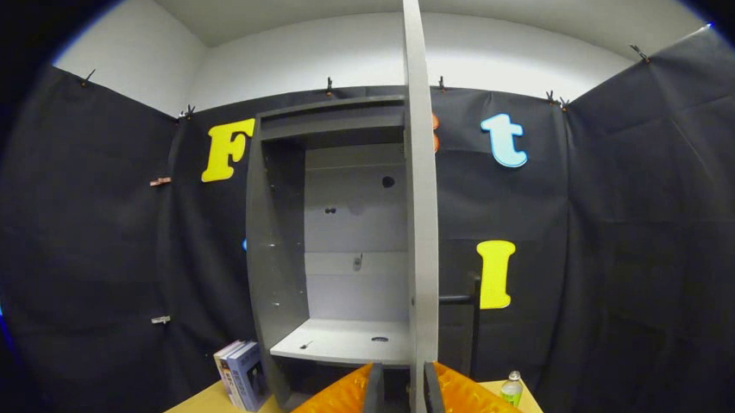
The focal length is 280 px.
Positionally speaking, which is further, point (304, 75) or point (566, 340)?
point (304, 75)

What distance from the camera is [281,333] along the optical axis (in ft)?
1.92

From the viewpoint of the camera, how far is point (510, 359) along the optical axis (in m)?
0.87

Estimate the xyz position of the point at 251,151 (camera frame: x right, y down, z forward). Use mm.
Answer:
(-256, -145, 578)

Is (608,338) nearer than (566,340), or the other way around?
(608,338)

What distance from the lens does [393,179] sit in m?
0.80

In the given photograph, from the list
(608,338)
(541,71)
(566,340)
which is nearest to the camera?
(608,338)

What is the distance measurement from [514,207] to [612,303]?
0.56 metres

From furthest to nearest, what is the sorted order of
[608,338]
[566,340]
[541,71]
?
[541,71]
[566,340]
[608,338]

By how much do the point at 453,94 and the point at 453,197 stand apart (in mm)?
500

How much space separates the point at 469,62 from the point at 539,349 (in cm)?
145.7

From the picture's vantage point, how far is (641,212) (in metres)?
0.58

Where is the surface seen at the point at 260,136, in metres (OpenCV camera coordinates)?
(-0.245, -0.187, 0.595)

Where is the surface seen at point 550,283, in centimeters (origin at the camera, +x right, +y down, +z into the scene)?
(71.0, 32.4, 89.3)

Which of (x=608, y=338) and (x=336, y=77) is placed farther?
(x=336, y=77)

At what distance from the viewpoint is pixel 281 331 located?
1.940ft

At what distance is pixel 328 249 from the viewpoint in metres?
0.80

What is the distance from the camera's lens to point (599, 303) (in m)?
0.71

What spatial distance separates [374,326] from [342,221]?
0.35m

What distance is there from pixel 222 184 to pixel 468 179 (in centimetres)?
96.0

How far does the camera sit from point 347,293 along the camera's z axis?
76.9 centimetres

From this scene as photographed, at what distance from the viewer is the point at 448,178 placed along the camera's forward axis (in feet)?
3.26

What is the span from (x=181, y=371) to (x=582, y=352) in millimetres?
1709
